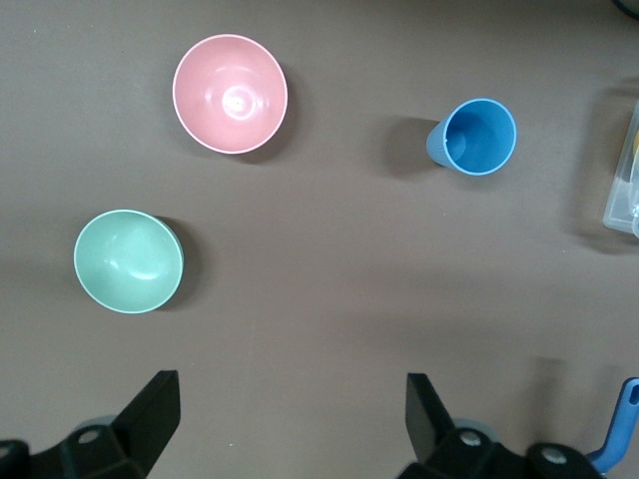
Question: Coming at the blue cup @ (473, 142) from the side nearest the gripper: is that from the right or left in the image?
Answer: left

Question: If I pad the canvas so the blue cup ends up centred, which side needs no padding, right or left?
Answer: left

